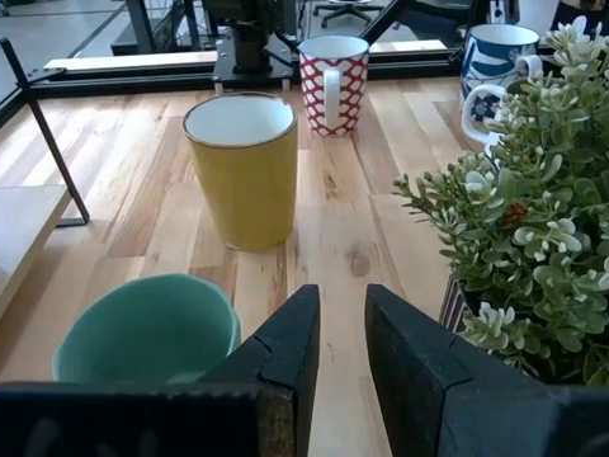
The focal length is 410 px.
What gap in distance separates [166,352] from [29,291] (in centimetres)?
19.0

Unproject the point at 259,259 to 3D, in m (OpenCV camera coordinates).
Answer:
(-0.041, 0.029, 0.378)

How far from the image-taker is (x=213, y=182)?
33.3cm

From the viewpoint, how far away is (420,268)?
0.361 metres

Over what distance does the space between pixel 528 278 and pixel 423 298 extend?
0.195 meters

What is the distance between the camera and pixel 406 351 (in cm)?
7.3

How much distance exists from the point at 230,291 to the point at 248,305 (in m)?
0.023

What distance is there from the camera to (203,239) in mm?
402

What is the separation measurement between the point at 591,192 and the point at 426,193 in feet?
0.261

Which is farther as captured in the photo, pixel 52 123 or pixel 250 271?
pixel 52 123

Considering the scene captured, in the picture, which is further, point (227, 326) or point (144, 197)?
point (144, 197)

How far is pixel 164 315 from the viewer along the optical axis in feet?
0.791

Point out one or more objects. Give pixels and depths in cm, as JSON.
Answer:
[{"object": "teal mug", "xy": [149, 335], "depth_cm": 24.3}]

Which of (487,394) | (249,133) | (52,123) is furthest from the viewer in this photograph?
(52,123)

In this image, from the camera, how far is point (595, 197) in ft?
0.425

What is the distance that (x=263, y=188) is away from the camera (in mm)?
334

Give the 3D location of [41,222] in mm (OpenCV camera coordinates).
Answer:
(-229, -5, 358)

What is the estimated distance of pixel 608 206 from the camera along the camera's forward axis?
0.125m
